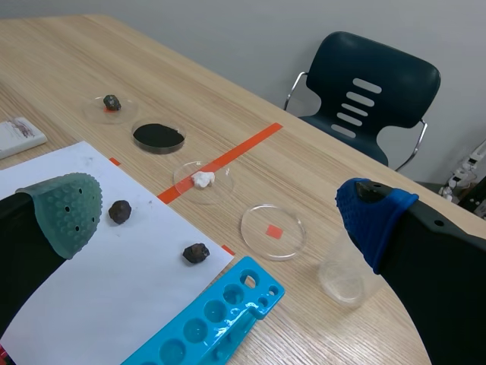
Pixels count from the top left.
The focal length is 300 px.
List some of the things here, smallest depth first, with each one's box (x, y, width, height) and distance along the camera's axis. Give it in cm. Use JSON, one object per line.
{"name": "blue test tube rack", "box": [122, 256, 163, 109], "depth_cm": 23.3}
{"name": "clear plastic cup", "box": [318, 229, 67, 78], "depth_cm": 32.9}
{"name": "white paper sheet", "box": [0, 142, 232, 223], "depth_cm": 33.7}
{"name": "dark brown rock", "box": [183, 243, 27, 21], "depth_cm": 34.2}
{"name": "dark brown rock", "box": [109, 200, 22, 24], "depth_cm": 36.0}
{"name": "clear petri dish", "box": [241, 204, 65, 57], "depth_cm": 41.4}
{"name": "white cotton ball", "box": [191, 171, 24, 18], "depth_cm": 44.0}
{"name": "clear petri dish", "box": [173, 161, 61, 44], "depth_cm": 45.5}
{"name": "clear petri dish", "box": [132, 117, 55, 37], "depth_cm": 50.1}
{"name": "clear petri dish", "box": [82, 96, 56, 28], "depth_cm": 52.2}
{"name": "dark brown rock", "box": [103, 95, 19, 16], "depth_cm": 52.4}
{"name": "dark green chair", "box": [284, 32, 156, 138], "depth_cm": 115.4}

